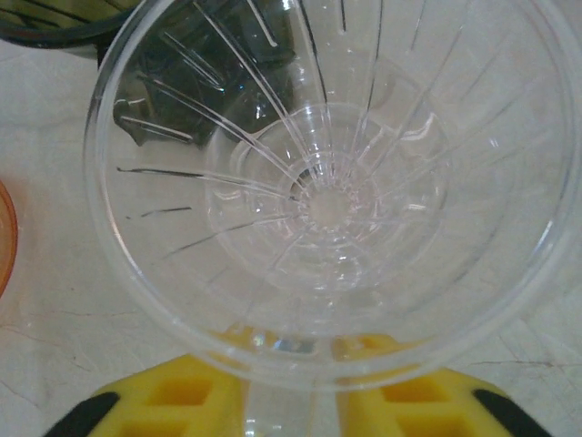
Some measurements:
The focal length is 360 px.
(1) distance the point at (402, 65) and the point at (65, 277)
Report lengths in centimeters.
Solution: 18.5 cm
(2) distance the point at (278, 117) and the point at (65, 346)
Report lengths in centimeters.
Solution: 14.3 cm
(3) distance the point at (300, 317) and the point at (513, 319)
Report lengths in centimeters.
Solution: 8.0 cm
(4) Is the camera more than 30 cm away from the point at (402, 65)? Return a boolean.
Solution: false
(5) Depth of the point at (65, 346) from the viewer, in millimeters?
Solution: 164 mm
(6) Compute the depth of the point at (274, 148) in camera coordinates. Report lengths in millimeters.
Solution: 156 mm
